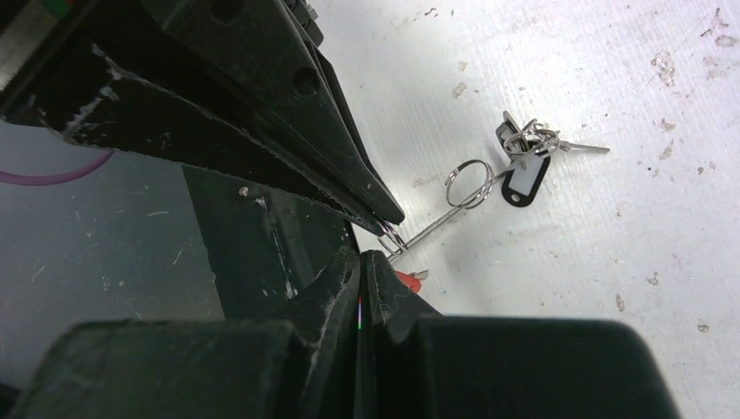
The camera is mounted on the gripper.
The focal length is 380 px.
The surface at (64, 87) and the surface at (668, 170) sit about 29 cm from each other.
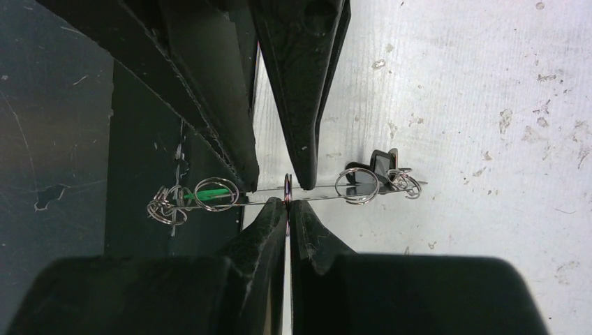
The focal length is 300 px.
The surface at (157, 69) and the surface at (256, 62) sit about 21 cm from each other.
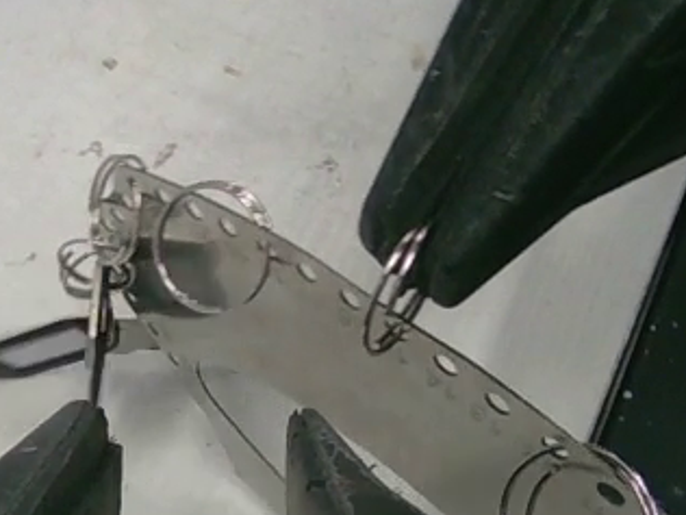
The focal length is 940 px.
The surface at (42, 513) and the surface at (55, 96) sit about 25 cm from each other.
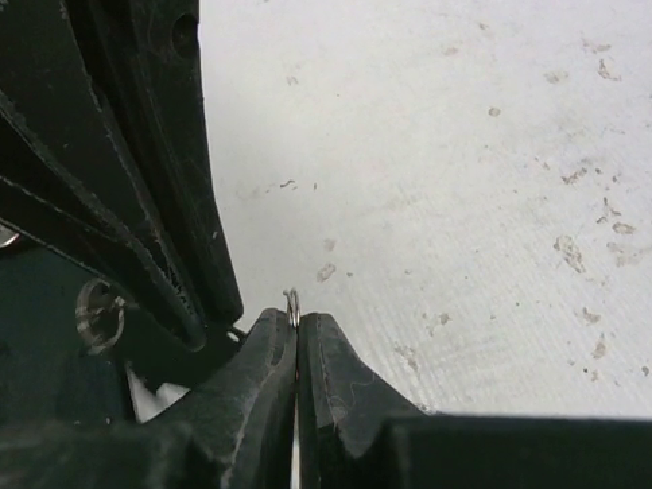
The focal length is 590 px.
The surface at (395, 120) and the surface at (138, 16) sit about 26 cm from each other.
